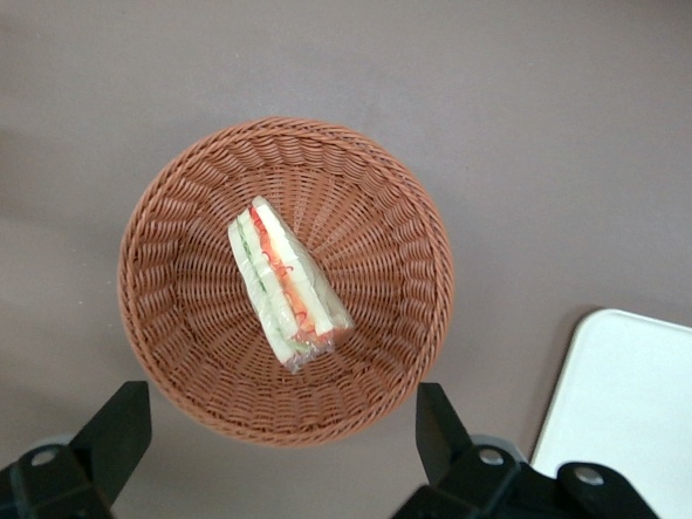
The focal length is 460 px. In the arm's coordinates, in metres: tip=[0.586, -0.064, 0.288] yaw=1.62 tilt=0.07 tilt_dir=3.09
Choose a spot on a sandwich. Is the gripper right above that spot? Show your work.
Sandwich: at (302, 314)
Going straight down, the gripper lands at: (301, 290)
Offset right in the picture ≈ 0.000 m
Offset up in the picture ≈ -0.015 m
Picture right, in the arm's axes = (cos(yaw), sin(yaw)) = (cos(1.62), sin(1.62)) = (-0.049, 0.999)
Picture up, in the arm's axes = (-sin(yaw), cos(yaw)) = (-0.999, -0.049)
Move = offset right × picture right + offset up × picture up = 0.000 × (-0.049, 0.999) + (-0.015) × (-0.999, -0.049) = (0.015, 0.001) m
Goal = tip + move = (0.586, -0.064) + (0.015, 0.001) = (0.601, -0.063) m
Length of the move = √(0.015² + 0.001²) = 0.015 m
Lined up (within 0.02 m)? 0.015 < 0.02, so yes
